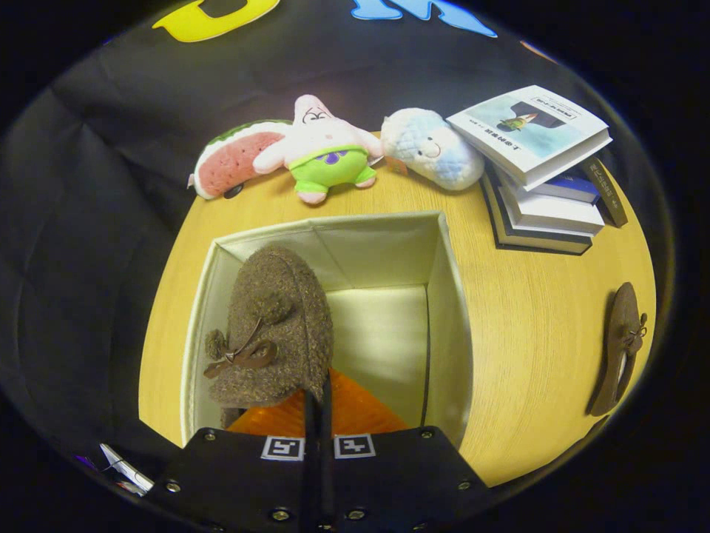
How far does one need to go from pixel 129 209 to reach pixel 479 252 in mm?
1034

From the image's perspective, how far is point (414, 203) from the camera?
36.9 cm

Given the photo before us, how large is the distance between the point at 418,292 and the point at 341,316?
0.339 ft

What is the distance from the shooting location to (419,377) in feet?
0.806

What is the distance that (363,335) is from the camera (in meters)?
0.285

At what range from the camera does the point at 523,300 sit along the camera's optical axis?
0.873 feet

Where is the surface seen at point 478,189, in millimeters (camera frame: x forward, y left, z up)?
(349, -211, 145)

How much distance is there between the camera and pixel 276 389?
98 millimetres

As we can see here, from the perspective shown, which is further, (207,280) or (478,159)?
(478,159)

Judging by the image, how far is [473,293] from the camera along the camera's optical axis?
0.952ft

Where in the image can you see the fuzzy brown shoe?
(276, 334)

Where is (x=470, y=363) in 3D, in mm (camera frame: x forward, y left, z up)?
(109, -63, -57)

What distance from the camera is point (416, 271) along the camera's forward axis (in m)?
0.250

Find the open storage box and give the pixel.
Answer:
(453, 310)

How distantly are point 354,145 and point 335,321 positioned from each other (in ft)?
0.976

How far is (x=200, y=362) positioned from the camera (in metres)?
0.146

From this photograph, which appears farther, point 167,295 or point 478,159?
point 167,295

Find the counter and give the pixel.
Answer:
(532, 326)

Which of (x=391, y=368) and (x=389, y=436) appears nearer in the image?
(x=389, y=436)

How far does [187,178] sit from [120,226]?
32.4 centimetres
